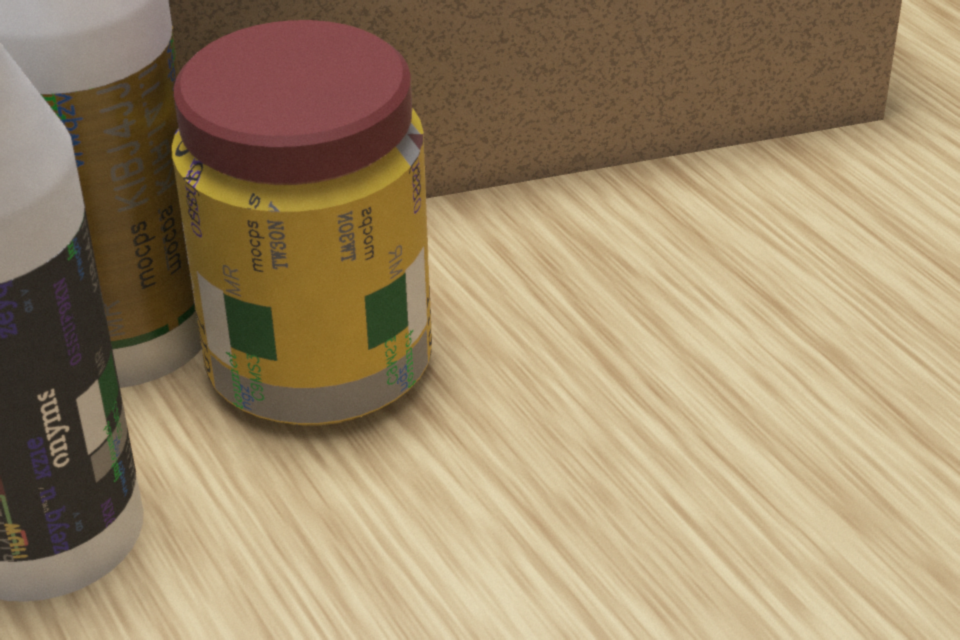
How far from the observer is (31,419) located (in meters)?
0.411

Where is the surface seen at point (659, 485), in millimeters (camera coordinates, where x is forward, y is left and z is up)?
(476, -50, -46)

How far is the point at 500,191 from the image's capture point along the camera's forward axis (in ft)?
1.926

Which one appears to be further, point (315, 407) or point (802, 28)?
point (802, 28)

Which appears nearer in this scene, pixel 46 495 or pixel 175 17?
pixel 46 495

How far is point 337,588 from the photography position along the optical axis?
44.9 cm

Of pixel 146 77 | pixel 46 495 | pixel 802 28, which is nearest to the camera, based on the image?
pixel 46 495

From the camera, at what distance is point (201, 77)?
0.456 m

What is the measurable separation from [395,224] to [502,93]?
0.396 feet

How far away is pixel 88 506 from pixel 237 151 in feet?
0.320

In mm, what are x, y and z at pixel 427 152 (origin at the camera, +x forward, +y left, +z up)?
(573, 17, 56)

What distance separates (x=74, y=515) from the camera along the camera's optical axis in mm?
435

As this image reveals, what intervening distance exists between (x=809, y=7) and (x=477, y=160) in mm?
123

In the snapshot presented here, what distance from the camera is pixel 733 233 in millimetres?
566

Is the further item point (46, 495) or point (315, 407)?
point (315, 407)

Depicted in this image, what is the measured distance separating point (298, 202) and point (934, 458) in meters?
0.191

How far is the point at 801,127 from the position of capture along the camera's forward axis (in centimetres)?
61.0

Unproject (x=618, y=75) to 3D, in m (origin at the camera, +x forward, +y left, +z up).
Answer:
(0.575, -0.046, 0.081)

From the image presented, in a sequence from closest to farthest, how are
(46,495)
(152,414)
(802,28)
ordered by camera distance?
(46,495) < (152,414) < (802,28)

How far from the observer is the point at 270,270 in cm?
45.5

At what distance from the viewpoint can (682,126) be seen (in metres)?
0.595

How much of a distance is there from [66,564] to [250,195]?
106 millimetres

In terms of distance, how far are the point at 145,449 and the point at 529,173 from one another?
0.568ft
